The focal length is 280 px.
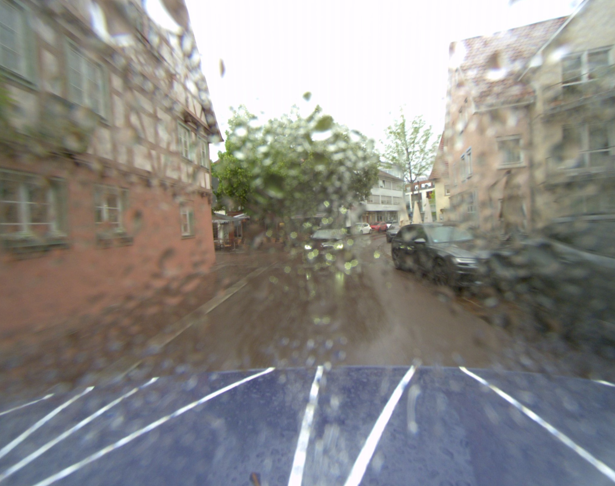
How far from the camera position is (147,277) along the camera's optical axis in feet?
24.1

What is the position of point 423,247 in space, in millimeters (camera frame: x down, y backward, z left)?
(113, -6732, -2909)

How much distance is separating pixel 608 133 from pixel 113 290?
56.2ft

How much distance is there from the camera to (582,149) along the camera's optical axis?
10.4 metres

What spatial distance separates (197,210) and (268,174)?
9538mm

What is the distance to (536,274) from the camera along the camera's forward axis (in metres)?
3.31

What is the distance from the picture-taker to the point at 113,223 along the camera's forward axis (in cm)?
653

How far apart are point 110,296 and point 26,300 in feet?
5.45

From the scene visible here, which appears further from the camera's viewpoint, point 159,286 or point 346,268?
point 346,268

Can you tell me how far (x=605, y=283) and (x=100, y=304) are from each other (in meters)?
7.72

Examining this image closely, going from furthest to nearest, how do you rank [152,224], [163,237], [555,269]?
[163,237]
[152,224]
[555,269]

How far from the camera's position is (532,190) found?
11.2 meters

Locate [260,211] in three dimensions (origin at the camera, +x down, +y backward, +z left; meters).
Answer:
(-2.47, -21.13, 3.50)

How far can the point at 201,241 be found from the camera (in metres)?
10.7

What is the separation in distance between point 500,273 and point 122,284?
26.2ft

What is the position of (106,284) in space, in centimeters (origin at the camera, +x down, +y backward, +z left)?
(84, -602, 414)

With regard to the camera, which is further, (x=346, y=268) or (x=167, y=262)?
(x=346, y=268)

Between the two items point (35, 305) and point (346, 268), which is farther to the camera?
point (346, 268)

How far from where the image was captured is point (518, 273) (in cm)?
369

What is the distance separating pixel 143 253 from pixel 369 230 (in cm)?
3063

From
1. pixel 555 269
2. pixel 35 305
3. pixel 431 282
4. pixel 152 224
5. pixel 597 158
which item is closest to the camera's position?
pixel 555 269

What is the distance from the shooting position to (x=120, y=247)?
246 inches

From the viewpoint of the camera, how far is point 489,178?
11.8 metres
